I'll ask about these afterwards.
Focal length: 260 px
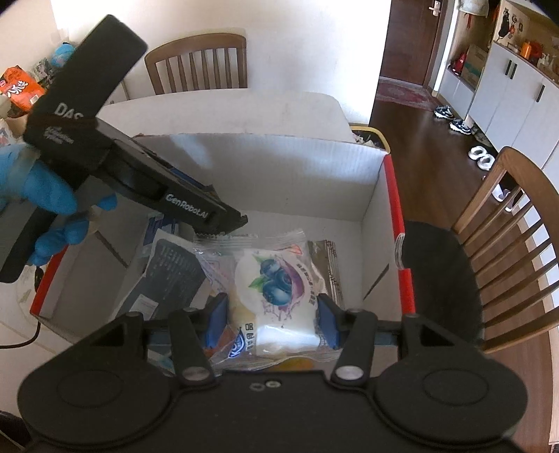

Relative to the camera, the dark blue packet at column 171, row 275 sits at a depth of 194 millimeters.
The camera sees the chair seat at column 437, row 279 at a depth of 594 millimeters.
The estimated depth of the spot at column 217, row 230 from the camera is 160 millimeters.
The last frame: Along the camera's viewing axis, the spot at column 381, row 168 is 229 millimeters out.
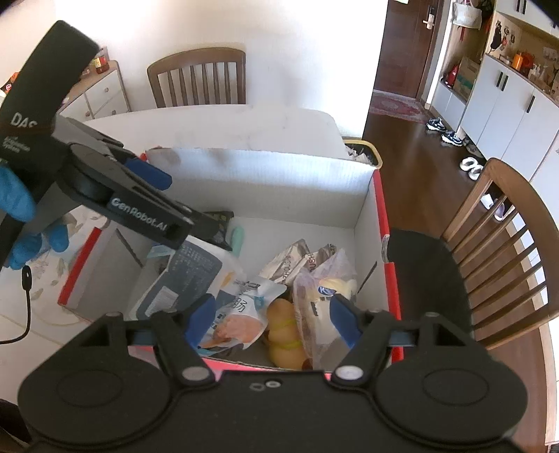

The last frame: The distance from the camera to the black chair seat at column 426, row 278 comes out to 649 millimeters.
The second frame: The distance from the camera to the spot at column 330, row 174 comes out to 281 millimeters.
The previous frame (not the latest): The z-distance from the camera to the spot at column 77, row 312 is 185 millimeters.
